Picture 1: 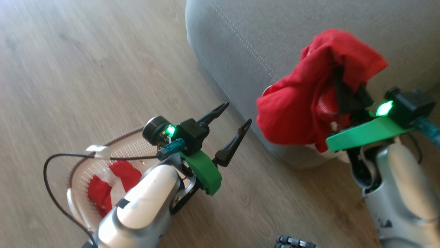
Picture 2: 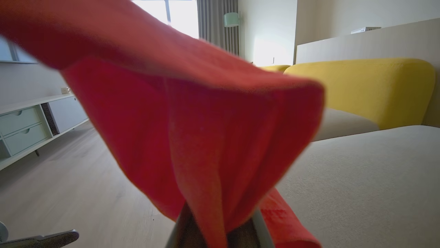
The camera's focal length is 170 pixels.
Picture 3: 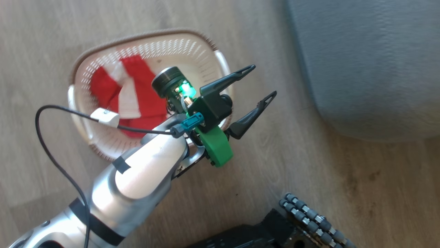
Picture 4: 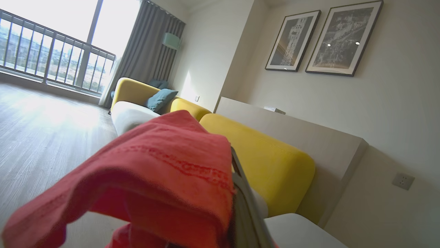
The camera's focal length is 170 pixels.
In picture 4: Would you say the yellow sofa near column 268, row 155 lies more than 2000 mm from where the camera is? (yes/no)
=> No.
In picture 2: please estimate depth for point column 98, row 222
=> 801 mm.
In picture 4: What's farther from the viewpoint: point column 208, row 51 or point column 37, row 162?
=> Point column 208, row 51.
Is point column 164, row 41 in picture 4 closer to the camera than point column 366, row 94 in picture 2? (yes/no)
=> No.
